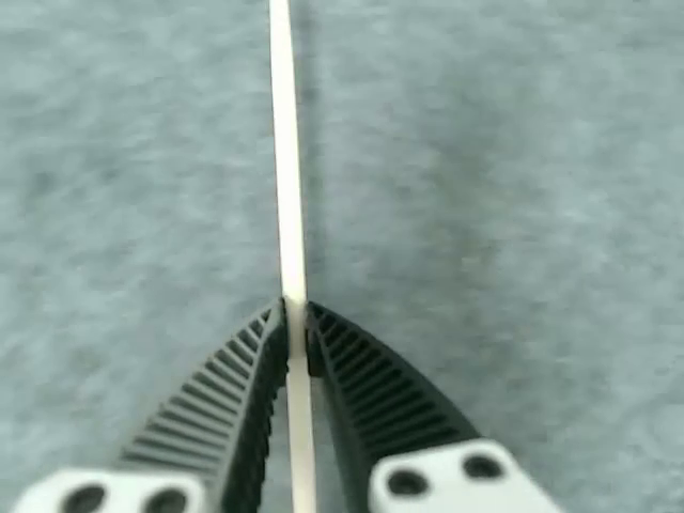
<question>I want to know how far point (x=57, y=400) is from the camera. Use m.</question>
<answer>Its depth is about 0.123 m.</answer>
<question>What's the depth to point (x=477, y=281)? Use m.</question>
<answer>It's 0.149 m away.</answer>
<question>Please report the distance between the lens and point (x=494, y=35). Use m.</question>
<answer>0.150 m, roughly.</answer>
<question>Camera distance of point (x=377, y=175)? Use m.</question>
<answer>Close to 0.142 m.</answer>
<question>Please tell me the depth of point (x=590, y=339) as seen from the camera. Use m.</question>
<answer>0.159 m, roughly.</answer>
